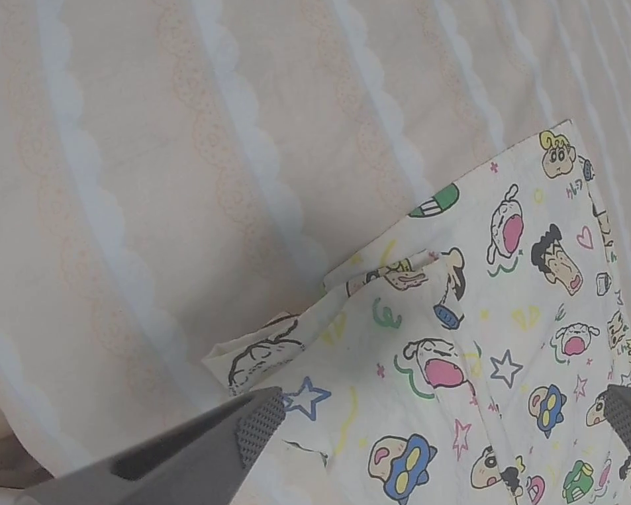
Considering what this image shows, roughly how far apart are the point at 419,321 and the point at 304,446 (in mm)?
90

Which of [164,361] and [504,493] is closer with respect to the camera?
[164,361]

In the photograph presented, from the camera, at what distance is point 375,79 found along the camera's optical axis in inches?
7.28

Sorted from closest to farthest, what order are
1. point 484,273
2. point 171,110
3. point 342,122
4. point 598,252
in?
point 171,110 → point 342,122 → point 484,273 → point 598,252

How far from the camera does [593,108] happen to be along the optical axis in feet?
0.804

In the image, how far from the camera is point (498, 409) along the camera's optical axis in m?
0.211

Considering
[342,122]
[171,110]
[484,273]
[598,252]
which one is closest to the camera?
[171,110]

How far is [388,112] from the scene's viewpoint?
0.617 feet

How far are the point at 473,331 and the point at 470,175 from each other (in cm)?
10.4

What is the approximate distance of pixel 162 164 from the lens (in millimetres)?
158

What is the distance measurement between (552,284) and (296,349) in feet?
0.677

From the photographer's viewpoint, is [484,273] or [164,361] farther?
[484,273]

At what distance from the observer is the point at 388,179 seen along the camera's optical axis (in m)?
0.189

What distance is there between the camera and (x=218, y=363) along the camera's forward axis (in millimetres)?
149

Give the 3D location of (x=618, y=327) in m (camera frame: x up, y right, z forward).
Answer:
(-0.090, 0.309, 0.264)

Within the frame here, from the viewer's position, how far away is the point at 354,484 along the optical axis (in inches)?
6.80

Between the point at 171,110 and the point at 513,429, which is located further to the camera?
the point at 513,429

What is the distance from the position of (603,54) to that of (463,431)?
41.2 centimetres

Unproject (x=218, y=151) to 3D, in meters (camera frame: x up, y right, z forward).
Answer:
(0.046, -0.048, 0.165)

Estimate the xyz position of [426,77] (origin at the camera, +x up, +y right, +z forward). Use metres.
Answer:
(0.112, 0.064, 0.194)

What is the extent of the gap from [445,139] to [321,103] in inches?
3.21

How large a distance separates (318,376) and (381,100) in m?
0.152

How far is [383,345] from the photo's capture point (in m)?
0.175
